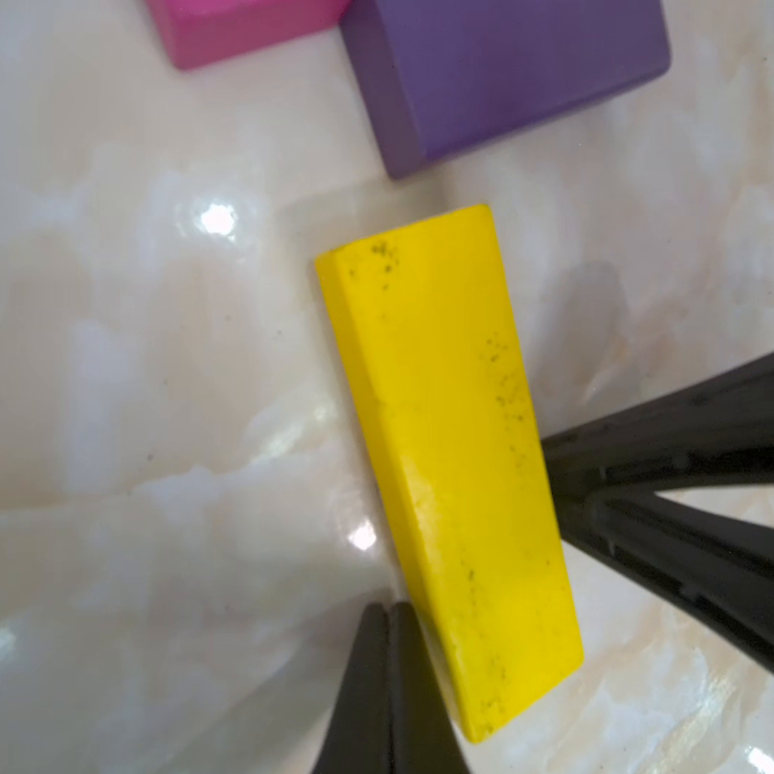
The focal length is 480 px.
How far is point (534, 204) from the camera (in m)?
0.104
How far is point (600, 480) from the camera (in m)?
0.092
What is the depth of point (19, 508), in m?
0.073
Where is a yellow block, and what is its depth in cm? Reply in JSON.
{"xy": [414, 286], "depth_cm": 7.5}
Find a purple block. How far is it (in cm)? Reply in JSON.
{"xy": [495, 35], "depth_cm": 8.1}
